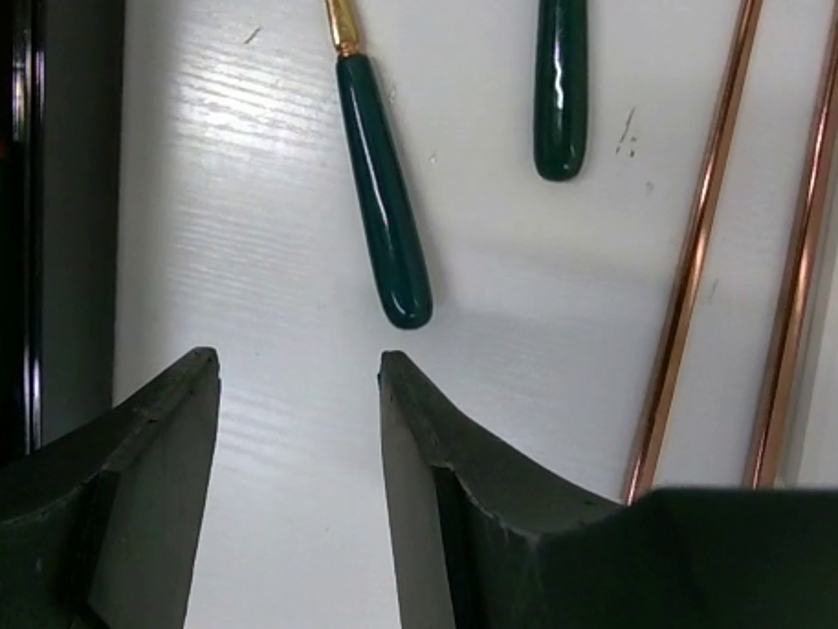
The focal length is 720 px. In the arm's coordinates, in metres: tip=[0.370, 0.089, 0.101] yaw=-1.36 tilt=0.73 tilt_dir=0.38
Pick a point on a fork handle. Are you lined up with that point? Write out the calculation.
Fork handle: at (391, 231)
Spot straight below the gripper: (348, 293)
Error right in the image ≈ 0.015 m
Error up in the image ≈ 0.021 m
Image right, in the arm's axes = (cos(yaw), sin(yaw)) = (cos(-1.36), sin(-1.36)) = (0.209, -0.978)
Image up, in the arm's axes = (-sin(yaw), cos(yaw)) = (0.978, 0.209)
Move = error right × image right + error up × image up = 0.015 × (0.209, -0.978) + 0.021 × (0.978, 0.209) = (0.024, -0.010) m
Target = tip + move = (0.370, 0.089) + (0.024, -0.010) = (0.394, 0.079) m
Distance to move = √(0.024² + (-0.010)²) = 0.026 m
Lined up (within 0.02 m)? 0.026 ≥ 0.02, so no
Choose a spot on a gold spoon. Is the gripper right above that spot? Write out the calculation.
Gold spoon: at (363, 118)
Spot straight below the gripper: (348, 293)
Error right in the image ≈ 0.006 m
Error up in the image ≈ 0.055 m
Image right, in the arm's axes = (cos(yaw), sin(yaw)) = (cos(-1.36), sin(-1.36)) = (0.209, -0.978)
Image up, in the arm's axes = (-sin(yaw), cos(yaw)) = (0.978, 0.209)
Move = error right × image right + error up × image up = 0.006 × (0.209, -0.978) + 0.055 × (0.978, 0.209) = (0.055, 0.006) m
Target = tip + move = (0.370, 0.089) + (0.055, 0.006) = (0.425, 0.095) m
Distance to move = √(0.055² + 0.006²) = 0.055 m
Lined up (within 0.02 m)? 0.055 ≥ 0.02, so no
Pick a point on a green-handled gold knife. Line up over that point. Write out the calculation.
Green-handled gold knife: at (562, 35)
Spot straight below the gripper: (348, 293)
Error right in the image ≈ 0.061 m
Error up in the image ≈ 0.077 m
Image right, in the arm's axes = (cos(yaw), sin(yaw)) = (cos(-1.36), sin(-1.36)) = (0.209, -0.978)
Image up, in the arm's axes = (-sin(yaw), cos(yaw)) = (0.978, 0.209)
Move = error right × image right + error up × image up = 0.061 × (0.209, -0.978) + 0.077 × (0.978, 0.209) = (0.088, -0.044) m
Target = tip + move = (0.370, 0.089) + (0.088, -0.044) = (0.458, 0.045) m
Distance to move = √(0.088² + (-0.044)²) = 0.098 m
Already lined up (within 0.02 m)? 0.098 ≥ 0.02, so no
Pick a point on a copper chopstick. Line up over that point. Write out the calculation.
Copper chopstick: at (787, 343)
Spot straight below the gripper: (348, 293)
Error right in the image ≈ 0.132 m
Error up in the image ≈ -0.011 m
Image right, in the arm's axes = (cos(yaw), sin(yaw)) = (cos(-1.36), sin(-1.36)) = (0.209, -0.978)
Image up, in the arm's axes = (-sin(yaw), cos(yaw)) = (0.978, 0.209)
Move = error right × image right + error up × image up = 0.132 × (0.209, -0.978) + (-0.011) × (0.978, 0.209) = (0.017, -0.131) m
Target = tip + move = (0.370, 0.089) + (0.017, -0.131) = (0.387, -0.042) m
Distance to move = √(0.017² + (-0.131)²) = 0.132 m
Already lined up (within 0.02 m)? 0.132 ≥ 0.02, so no
